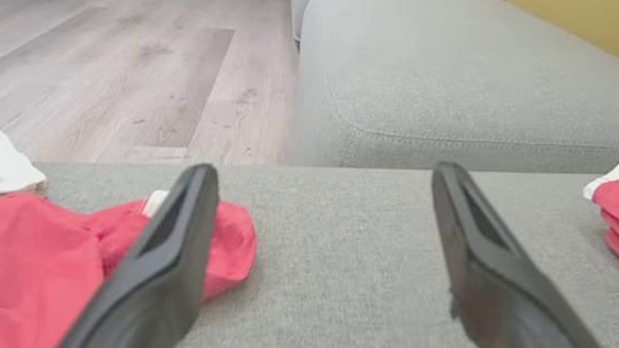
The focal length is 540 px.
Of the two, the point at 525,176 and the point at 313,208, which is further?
the point at 525,176

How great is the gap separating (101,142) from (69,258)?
106.5 centimetres

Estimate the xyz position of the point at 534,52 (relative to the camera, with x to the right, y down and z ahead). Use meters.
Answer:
(0.350, -0.189, 0.814)

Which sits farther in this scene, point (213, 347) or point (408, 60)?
point (408, 60)

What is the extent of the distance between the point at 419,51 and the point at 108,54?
140.8cm

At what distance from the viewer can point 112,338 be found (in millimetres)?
65

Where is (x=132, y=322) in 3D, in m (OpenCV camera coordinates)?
(-0.021, 0.018, 0.067)

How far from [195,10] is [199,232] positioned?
2.689 meters

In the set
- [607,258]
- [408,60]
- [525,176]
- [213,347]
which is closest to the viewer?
[213,347]

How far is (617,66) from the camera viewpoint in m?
0.834

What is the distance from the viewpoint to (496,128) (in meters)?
0.610

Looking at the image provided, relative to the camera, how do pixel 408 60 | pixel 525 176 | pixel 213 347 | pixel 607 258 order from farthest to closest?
1. pixel 408 60
2. pixel 525 176
3. pixel 607 258
4. pixel 213 347

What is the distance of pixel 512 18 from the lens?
43.56 inches

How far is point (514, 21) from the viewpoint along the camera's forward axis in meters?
1.051

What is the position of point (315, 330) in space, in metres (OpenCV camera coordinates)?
(0.003, 0.072, 0.254)

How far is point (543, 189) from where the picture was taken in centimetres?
40.3

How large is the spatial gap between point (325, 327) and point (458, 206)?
177 millimetres

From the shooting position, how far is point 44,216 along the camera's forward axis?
285mm

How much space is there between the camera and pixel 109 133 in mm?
1309

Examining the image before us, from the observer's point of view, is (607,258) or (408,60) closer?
(607,258)

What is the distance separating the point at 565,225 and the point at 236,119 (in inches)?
45.44

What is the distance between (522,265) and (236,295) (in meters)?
0.210

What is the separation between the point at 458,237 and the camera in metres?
0.088
